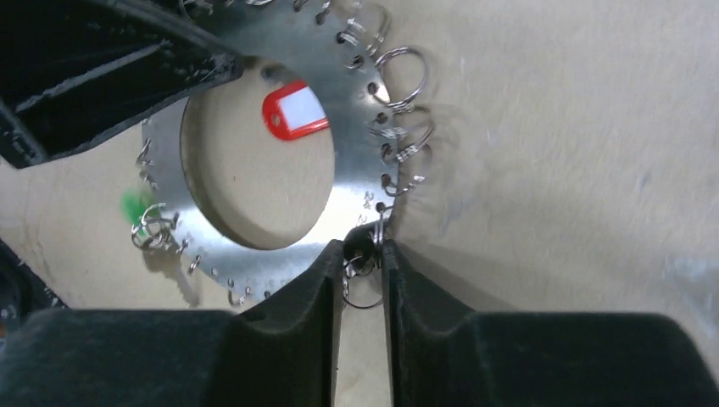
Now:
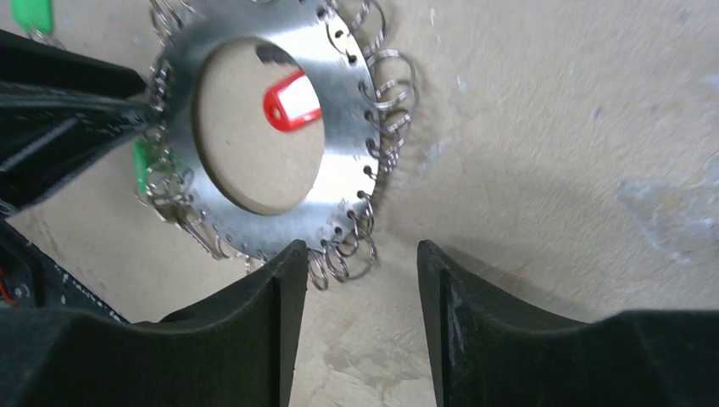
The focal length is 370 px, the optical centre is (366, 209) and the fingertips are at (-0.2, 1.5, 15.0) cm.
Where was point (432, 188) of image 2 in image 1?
[453, 246]
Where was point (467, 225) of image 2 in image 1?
[490, 289]
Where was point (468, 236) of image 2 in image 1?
[490, 301]
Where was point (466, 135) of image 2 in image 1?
[494, 192]
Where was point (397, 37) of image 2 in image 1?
[423, 84]
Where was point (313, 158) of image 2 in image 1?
[318, 182]
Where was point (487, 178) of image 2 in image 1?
[515, 240]
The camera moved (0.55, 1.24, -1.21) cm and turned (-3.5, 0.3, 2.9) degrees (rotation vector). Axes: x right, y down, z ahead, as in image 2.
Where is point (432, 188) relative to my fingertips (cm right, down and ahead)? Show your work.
Match in image 1: (453, 246)
Lens distortion: small
Corrected for the turn = (453, 246) rotated by (3.5, -0.3, -2.9) degrees = (452, 219)
Parallax in y = 219 − 188 = 31 px
Pixels from centre = 219 − 209 = 10 px
Depth = (focal length × move down − pixels from centre × move ahead) / parallax = (370 × 1.24 − 10 × (-1.21)) / 31 = (458.8 − (-12.1)) / 31 = 470.9 / 31 = 15.2 cm
Right of the camera = (x − centre x) × depth / focal length = (432 − 366) × 15.2 / 370 = 2.7 cm
Down from the camera = (y − centre y) × depth / focal length = (188 − 209) × 15.2 / 370 = -0.9 cm
Offset = (right, down, depth) − fingertips = (2.7, -0.9, 15.2) − (-0.2, 1.5, 15.0) = (2.9, -2.4, 0.2) cm
Would closing now pinch that exact spot? no
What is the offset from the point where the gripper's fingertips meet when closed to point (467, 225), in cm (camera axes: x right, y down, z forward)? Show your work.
Match in image 1: (490, 289)
Lens distortion: small
Corrected for the turn = (490, 289) rotated by (3.5, -0.3, -2.9) degrees = (490, 259)
Parallax in y = 259 − 225 = 34 px
Pixels from centre = 259 − 209 = 50 px
Depth = (focal length × move down − pixels from centre × move ahead) / parallax = (370 × 1.24 − 50 × (-1.21)) / 34 = (458.8 − (-60.5)) / 34 = 519.3 / 34 = 15.3 cm
Right of the camera = (x − centre x) × depth / focal length = (467 − 366) × 15.3 / 370 = 4.2 cm
Down from the camera = (y − centre y) × depth / focal length = (225 − 209) × 15.3 / 370 = 0.7 cm
Offset = (right, down, depth) − fingertips = (4.2, 0.7, 15.3) − (-0.2, 1.5, 15.0) = (4.4, -0.8, 0.3) cm
Would closing now pinch that exact spot? maybe
